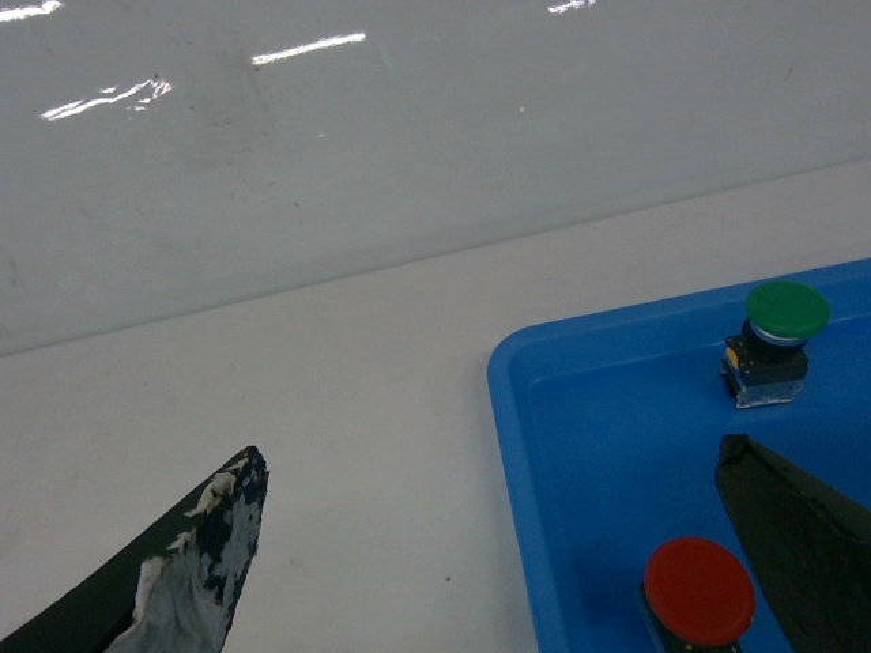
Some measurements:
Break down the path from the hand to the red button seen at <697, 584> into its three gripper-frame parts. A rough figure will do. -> Right by 84 millimeters, down by 111 millimeters and forward by 53 millimeters.
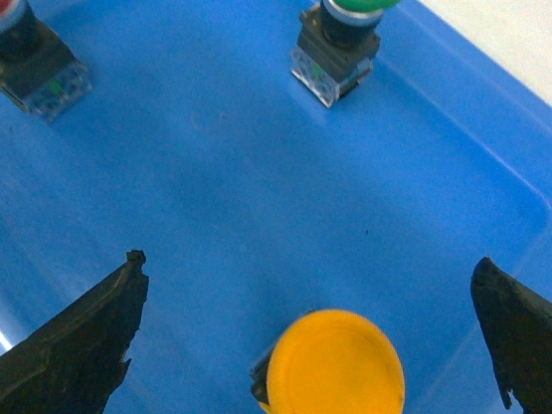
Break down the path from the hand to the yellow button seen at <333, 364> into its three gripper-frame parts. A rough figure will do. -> Right by 8 millimeters, down by 26 millimeters and back by 7 millimeters.
